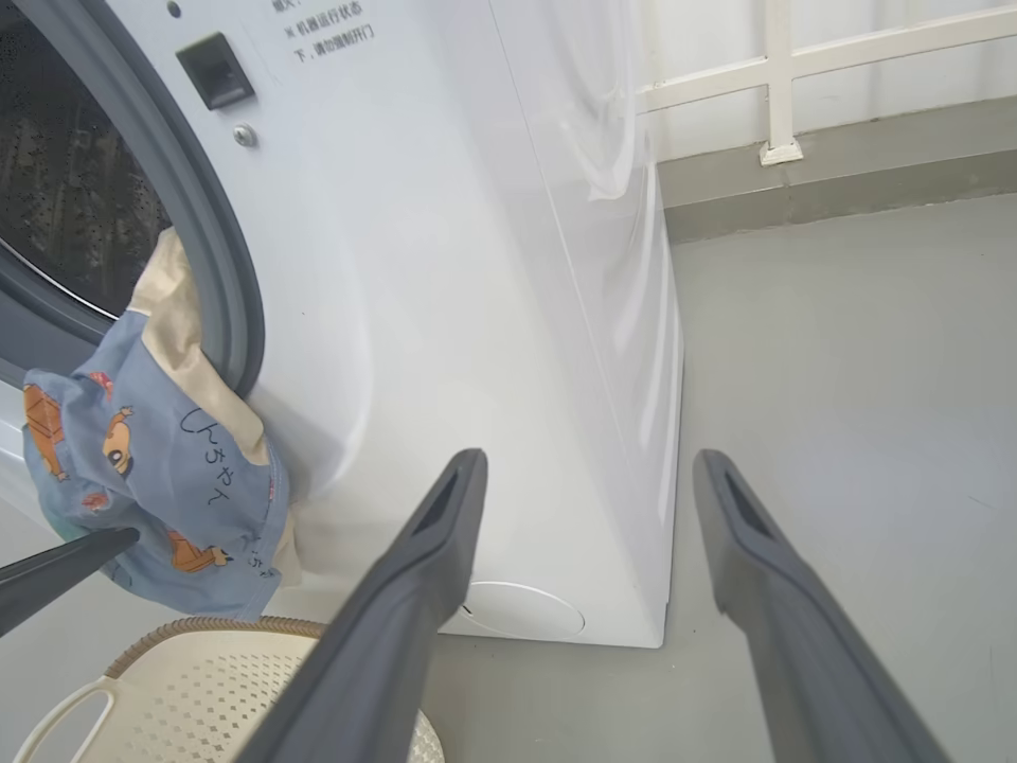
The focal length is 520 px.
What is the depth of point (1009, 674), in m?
0.348
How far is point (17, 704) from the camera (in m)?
0.558
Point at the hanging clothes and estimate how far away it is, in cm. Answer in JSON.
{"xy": [148, 455], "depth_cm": 26.4}
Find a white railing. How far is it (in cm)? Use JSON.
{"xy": [773, 96], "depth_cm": 83.5}
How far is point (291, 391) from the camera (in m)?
0.297
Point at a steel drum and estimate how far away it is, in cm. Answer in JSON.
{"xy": [34, 158], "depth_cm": 44.5}
